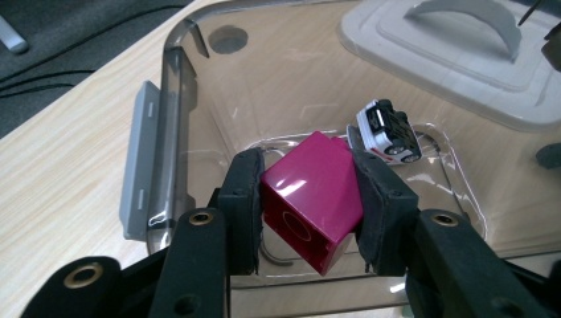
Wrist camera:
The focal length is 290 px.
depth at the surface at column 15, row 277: 22.1 centimeters
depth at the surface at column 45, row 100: 112.8 centimeters
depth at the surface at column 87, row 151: 27.2 centimeters
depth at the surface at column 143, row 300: 6.3 centimeters
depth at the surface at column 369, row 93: 29.8 centimeters
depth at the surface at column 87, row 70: 119.8 centimeters
